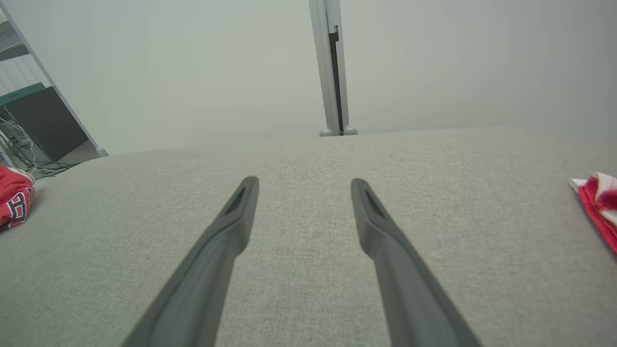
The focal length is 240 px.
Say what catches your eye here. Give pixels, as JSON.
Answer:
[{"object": "jersey", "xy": [14, 197]}]

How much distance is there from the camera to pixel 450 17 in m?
0.484

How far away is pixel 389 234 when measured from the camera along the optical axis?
0.078 meters

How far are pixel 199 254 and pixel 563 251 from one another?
246 millimetres

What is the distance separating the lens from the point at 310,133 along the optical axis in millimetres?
706

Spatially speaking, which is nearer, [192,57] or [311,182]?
[311,182]

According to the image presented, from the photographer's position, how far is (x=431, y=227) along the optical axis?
0.666 ft

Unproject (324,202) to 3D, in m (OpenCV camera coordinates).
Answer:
(0.019, 0.033, 0.251)

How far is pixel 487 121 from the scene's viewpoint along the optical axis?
1.906 ft

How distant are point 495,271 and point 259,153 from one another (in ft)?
1.048

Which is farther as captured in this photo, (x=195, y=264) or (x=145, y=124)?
(x=145, y=124)

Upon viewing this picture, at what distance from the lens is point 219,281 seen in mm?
65

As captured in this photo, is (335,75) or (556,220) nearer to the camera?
(556,220)

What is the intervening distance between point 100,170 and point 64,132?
1.702 metres

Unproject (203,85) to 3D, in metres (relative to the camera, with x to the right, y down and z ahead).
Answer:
(-0.302, -0.252, 0.688)

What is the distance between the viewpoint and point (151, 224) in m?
0.272

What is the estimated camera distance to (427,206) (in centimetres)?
22.4
